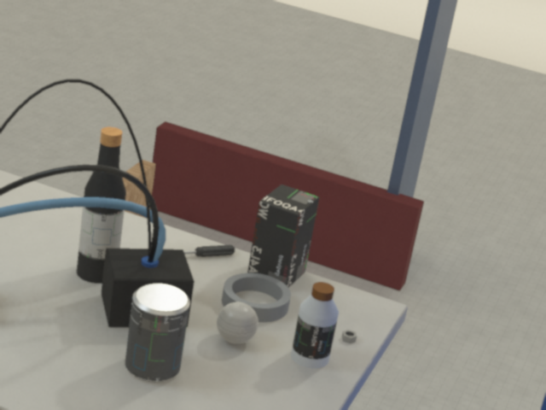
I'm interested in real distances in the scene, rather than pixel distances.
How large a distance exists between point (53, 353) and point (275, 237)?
1.282ft

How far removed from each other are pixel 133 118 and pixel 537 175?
5.202 ft

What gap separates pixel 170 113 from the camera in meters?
4.94

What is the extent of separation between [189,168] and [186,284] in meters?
2.33

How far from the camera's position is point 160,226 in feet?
5.85

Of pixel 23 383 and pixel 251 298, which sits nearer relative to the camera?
pixel 23 383

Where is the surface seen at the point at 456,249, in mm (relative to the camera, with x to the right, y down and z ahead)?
(619, 151, 4265)

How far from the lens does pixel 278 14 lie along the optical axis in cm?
628.3

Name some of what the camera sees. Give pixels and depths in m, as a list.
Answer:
- bottle [316, 327]: 1.715 m

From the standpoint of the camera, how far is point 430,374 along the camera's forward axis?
3.55 meters

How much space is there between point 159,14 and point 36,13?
58.9 cm

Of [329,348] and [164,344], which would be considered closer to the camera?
[164,344]

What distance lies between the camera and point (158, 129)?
4059 millimetres

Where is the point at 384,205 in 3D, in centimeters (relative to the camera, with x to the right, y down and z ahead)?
(33.9, 0.1, 385.6)

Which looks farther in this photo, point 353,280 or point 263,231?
point 353,280

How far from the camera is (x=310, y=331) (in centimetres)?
171.9

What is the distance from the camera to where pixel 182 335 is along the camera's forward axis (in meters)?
1.64

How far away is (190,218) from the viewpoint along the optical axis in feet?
13.57
